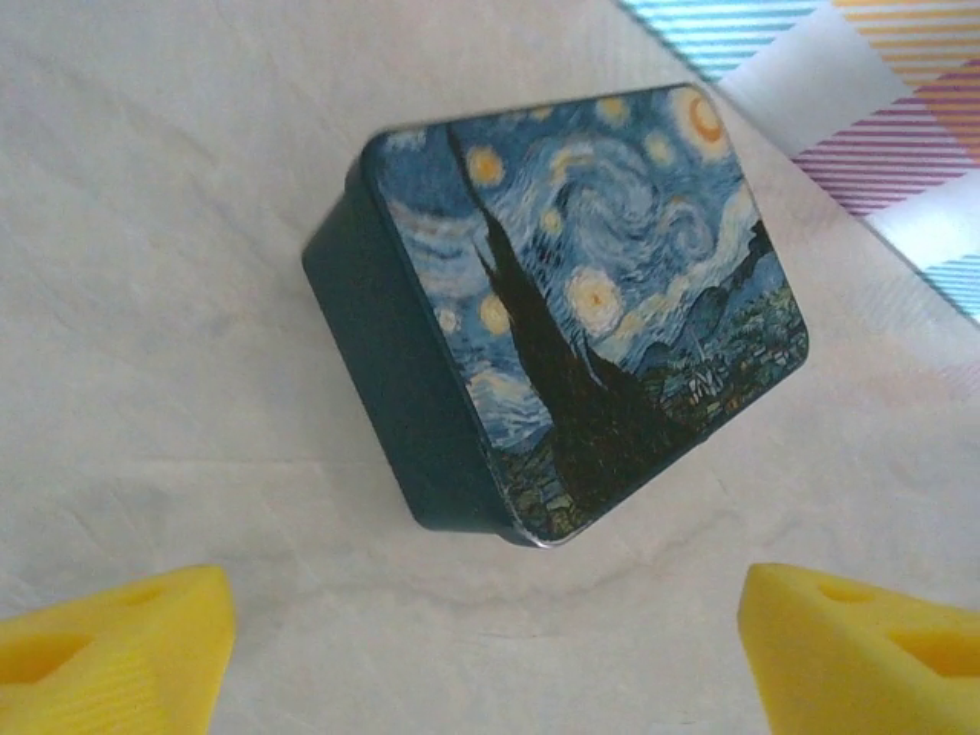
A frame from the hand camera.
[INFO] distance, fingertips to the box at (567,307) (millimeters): 115
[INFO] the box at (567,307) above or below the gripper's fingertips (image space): above
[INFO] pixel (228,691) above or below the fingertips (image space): below
